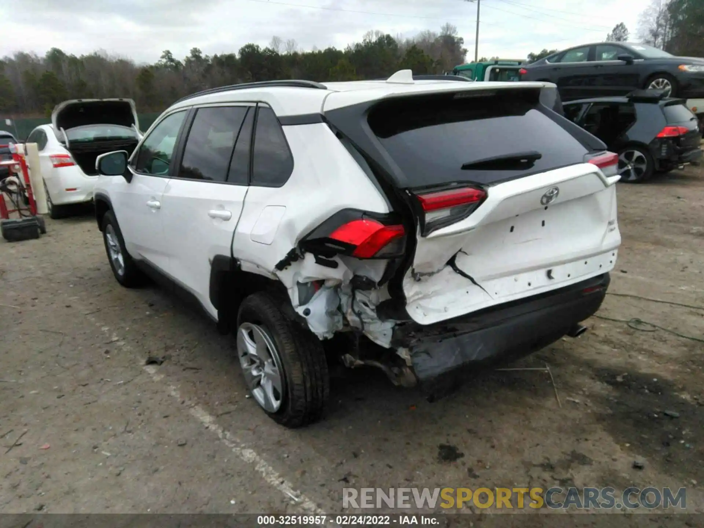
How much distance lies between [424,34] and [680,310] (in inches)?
2562

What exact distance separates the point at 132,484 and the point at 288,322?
1132 millimetres

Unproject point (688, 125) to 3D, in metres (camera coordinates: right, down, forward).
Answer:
(5.70, -2.35, 8.95)

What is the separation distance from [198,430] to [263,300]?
890mm

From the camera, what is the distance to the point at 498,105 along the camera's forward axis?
2879 mm

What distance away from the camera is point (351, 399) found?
132 inches

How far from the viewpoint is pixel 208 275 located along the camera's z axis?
336 centimetres

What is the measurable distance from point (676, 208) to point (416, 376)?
23.1 ft

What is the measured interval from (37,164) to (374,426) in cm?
824

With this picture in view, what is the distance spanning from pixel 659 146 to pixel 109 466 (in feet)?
30.7

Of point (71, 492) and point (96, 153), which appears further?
point (96, 153)

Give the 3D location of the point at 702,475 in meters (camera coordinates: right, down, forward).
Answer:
(1.73, 1.04, 2.61)

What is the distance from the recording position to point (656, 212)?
749cm

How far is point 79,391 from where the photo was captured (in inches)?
140

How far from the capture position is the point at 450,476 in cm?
267

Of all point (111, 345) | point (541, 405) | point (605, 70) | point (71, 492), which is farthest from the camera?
point (605, 70)

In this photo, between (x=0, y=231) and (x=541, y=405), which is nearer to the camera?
(x=541, y=405)

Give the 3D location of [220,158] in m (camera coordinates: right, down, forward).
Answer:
(-0.83, -0.67, 3.33)

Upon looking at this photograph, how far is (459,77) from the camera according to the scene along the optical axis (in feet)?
10.7

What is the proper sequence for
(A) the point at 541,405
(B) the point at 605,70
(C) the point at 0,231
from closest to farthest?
(A) the point at 541,405, (C) the point at 0,231, (B) the point at 605,70

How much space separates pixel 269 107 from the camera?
116 inches

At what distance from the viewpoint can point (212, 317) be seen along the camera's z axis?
3547 millimetres

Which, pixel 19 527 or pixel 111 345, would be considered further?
pixel 111 345
